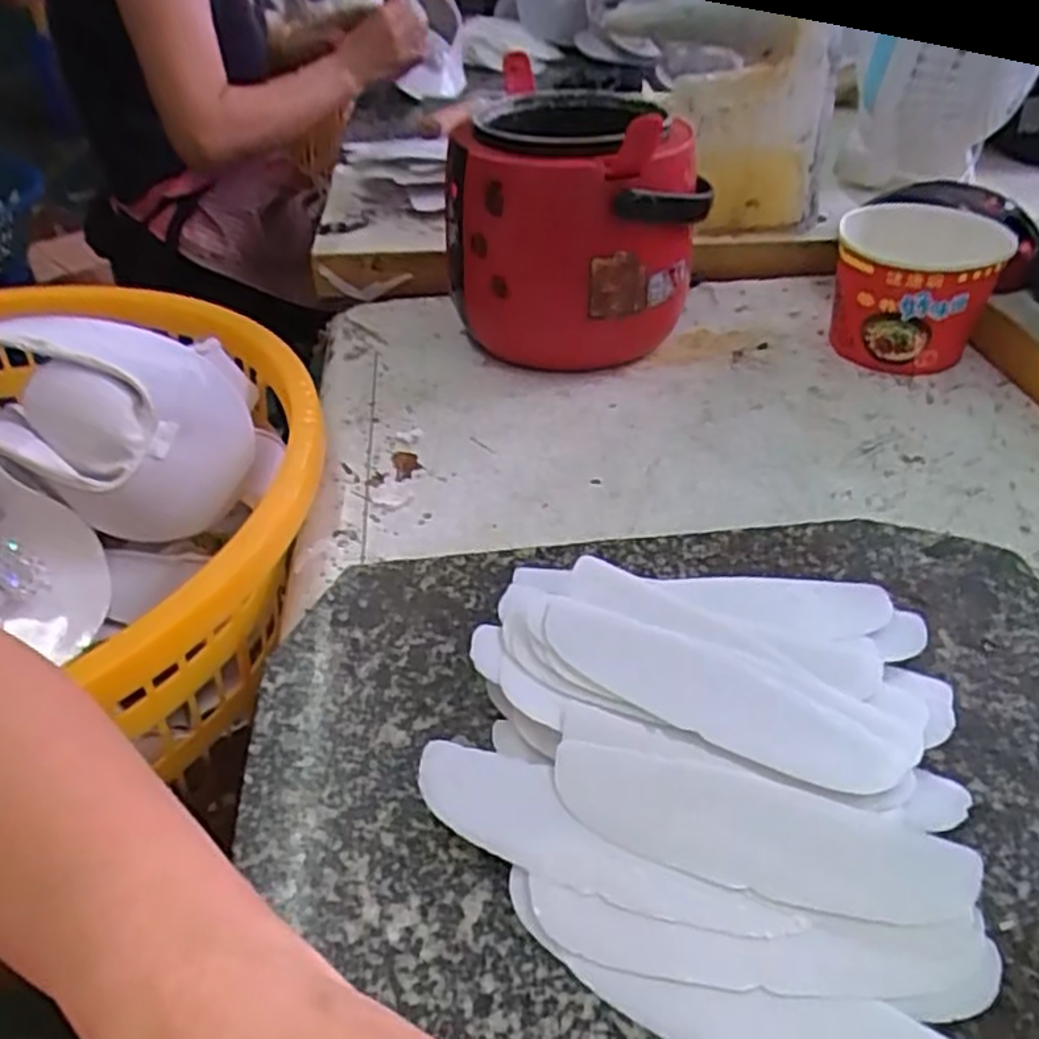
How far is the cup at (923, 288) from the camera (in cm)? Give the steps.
Endpoints: (837, 249), (1017, 249)
Physical span: about 13.7 cm
Span in the image = 1017 - 837 = 180 px
Focal length: about 840 px
Depth = focal length * physical span / span in the image = 840 * 13.7 / 180 = 63.9 cm
